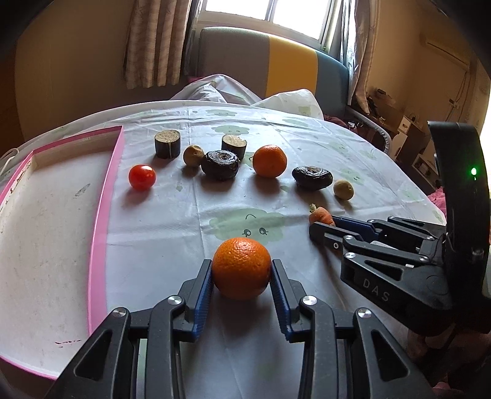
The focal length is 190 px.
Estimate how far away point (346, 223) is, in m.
0.159
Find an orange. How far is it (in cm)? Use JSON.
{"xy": [241, 265], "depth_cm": 10.3}
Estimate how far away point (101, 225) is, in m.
0.115
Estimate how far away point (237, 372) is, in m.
0.082
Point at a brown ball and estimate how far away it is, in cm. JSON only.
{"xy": [343, 190], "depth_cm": 21.3}
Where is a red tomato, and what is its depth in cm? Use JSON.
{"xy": [142, 176], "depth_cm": 16.4}
